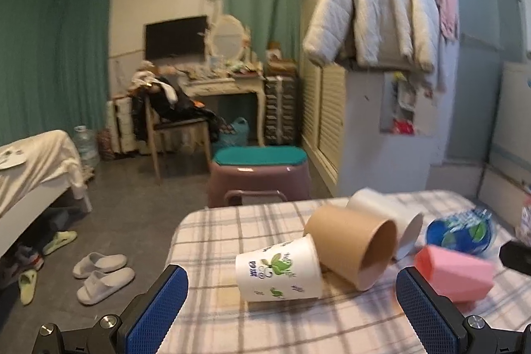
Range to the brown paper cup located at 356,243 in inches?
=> 9.7 in.
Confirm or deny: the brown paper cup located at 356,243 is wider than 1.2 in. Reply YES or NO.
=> YES
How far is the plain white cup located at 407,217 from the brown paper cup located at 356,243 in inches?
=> Roughly 3.9 in.
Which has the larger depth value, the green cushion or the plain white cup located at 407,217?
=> The green cushion, I'd say.
